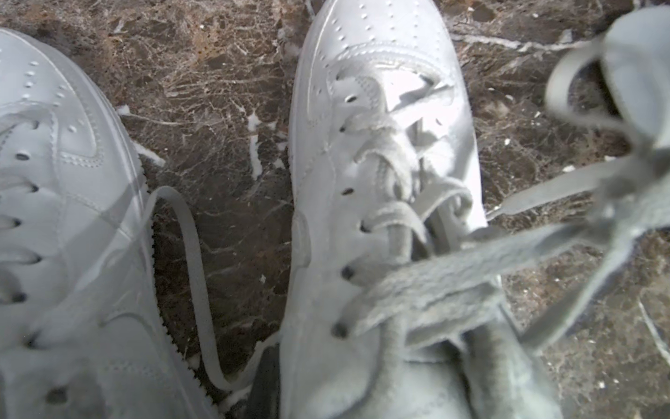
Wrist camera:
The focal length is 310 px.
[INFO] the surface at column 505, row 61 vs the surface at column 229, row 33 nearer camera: the surface at column 229, row 33
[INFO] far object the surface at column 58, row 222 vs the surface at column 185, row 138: the surface at column 185, row 138
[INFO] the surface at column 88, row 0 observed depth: 6.8 inches
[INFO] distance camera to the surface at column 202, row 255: 6.6 inches
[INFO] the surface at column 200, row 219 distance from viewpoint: 6.7 inches
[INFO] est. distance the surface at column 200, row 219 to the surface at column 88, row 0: 6.2 inches
